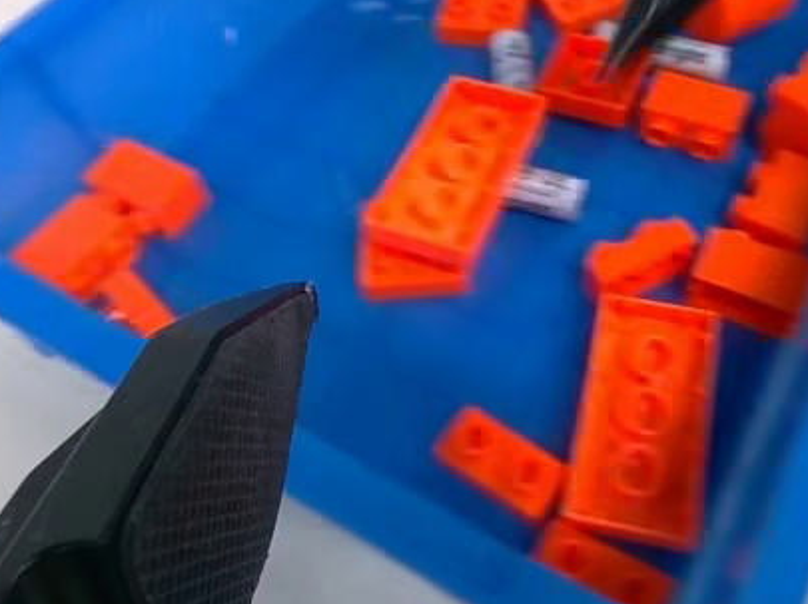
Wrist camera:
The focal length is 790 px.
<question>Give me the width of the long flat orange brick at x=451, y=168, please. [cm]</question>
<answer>3.1 cm</answer>
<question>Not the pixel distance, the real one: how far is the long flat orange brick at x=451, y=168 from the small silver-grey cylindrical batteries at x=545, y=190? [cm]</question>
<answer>Roughly 2.9 cm.</answer>
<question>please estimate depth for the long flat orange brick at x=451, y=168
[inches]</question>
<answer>Looks like 9.0 in.</answer>
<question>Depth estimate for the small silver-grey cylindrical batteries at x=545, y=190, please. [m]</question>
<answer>It's roughly 0.236 m from the lens.</answer>
